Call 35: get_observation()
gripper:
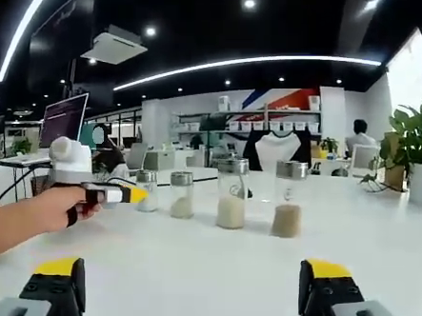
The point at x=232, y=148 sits 5.28 m from the camera.
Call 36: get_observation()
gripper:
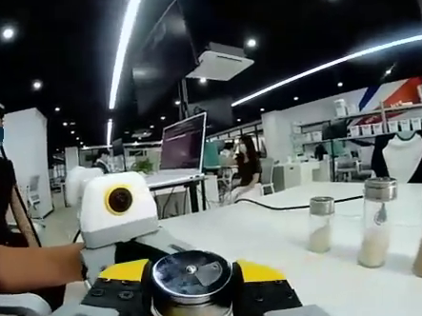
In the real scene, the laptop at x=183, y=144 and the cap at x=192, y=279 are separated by 0.80 m, point to point.
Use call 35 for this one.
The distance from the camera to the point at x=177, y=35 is 3.16 m.
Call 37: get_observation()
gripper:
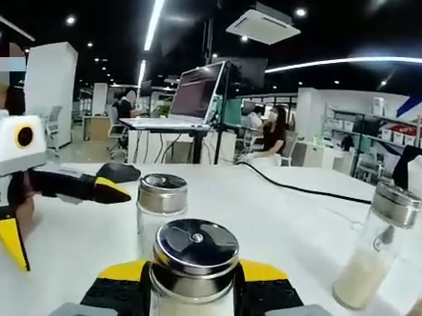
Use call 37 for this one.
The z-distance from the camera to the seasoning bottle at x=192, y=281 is 0.08 m.
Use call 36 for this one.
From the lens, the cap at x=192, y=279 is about 0.09 m away.
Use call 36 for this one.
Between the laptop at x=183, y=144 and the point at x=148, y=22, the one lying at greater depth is the point at x=148, y=22.
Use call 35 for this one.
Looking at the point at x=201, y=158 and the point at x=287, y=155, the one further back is the point at x=201, y=158.
